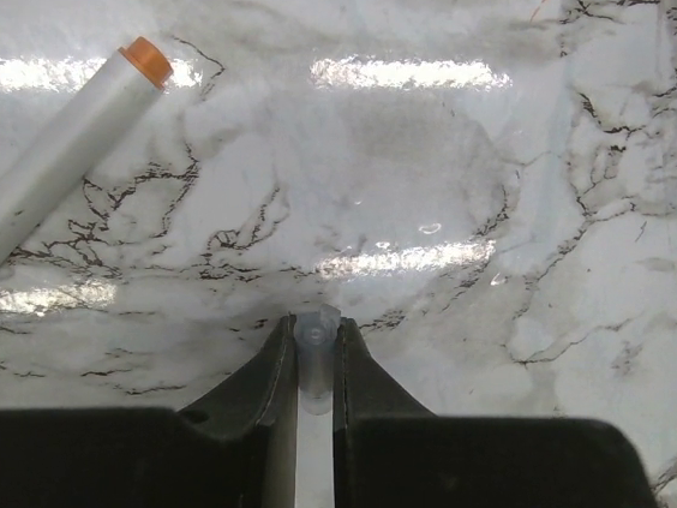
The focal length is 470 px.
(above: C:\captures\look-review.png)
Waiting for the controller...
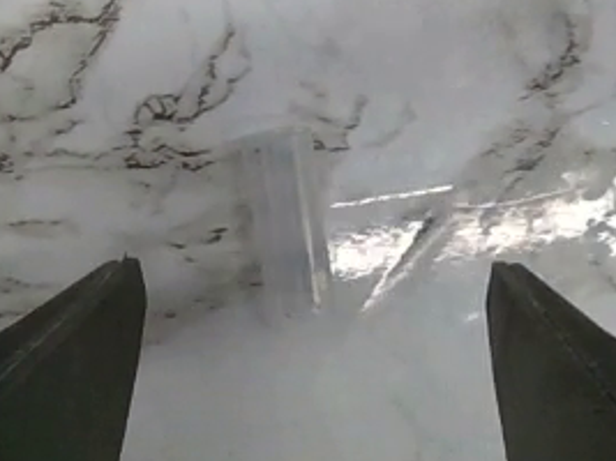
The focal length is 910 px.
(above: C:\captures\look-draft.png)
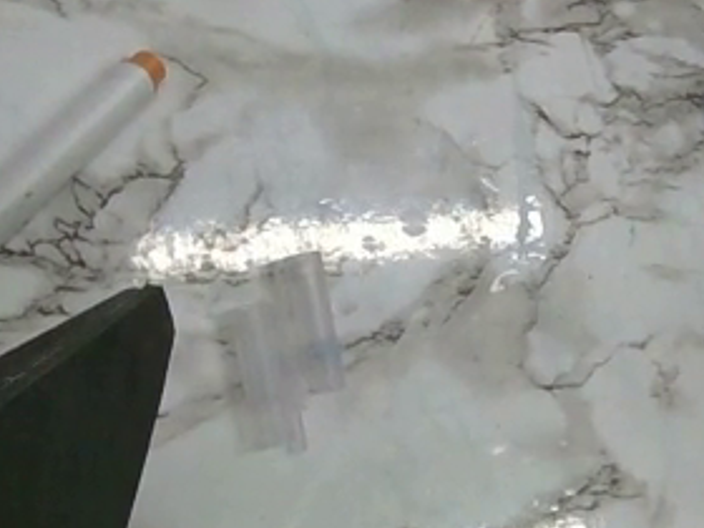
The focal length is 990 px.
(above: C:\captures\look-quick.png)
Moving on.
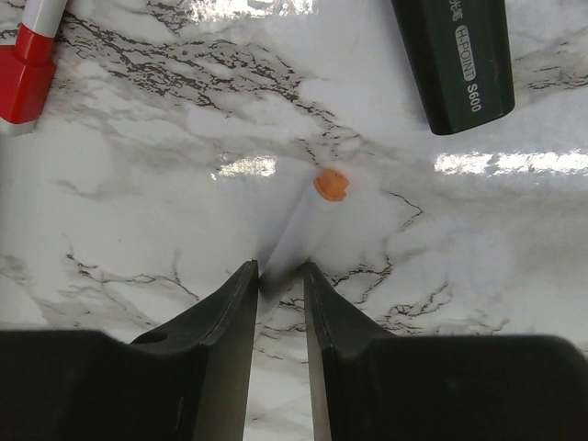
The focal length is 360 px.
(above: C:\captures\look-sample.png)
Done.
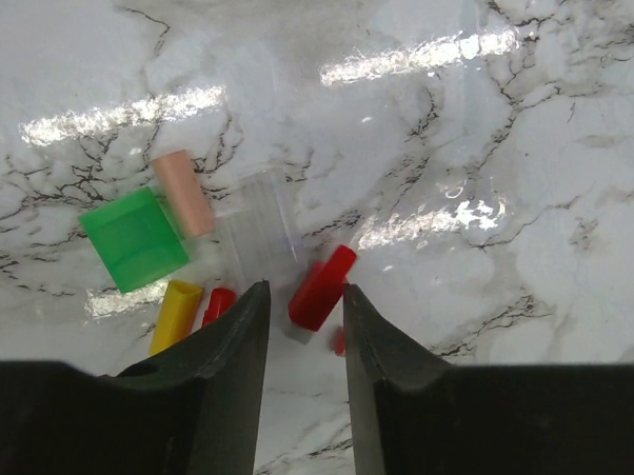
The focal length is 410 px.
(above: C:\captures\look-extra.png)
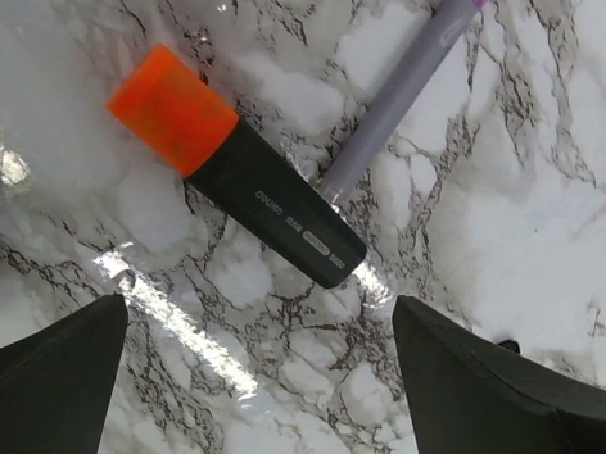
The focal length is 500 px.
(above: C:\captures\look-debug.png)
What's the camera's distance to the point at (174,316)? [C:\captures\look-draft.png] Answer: ~7.7 inches
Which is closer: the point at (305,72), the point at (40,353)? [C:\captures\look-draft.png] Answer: The point at (40,353)
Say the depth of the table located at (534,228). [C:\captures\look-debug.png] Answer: ~8.9 inches
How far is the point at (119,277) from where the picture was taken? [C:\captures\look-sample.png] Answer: ~6.7 inches
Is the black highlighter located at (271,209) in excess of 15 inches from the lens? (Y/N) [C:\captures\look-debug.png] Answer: N
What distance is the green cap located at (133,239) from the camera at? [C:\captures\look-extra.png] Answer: ~5.6 inches
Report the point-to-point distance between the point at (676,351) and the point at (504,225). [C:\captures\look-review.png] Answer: ~4.4 inches
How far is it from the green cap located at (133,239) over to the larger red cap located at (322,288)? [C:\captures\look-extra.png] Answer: ~2.7 inches
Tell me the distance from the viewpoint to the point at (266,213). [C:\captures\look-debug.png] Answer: ~6.7 inches
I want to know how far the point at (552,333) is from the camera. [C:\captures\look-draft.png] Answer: ~4.3 inches
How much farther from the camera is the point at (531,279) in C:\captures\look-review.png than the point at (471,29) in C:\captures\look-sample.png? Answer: 3.1 inches
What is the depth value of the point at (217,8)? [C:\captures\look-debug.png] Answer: ~6.2 inches
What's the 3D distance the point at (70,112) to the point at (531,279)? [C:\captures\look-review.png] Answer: ~6.1 inches
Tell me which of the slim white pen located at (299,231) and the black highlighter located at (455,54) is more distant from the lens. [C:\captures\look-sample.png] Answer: The slim white pen
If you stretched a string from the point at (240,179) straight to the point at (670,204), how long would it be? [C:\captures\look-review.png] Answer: ~6.4 inches
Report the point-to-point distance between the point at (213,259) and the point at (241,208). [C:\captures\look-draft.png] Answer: ~0.5 inches
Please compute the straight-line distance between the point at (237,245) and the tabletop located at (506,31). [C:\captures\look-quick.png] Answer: ~5.0 inches
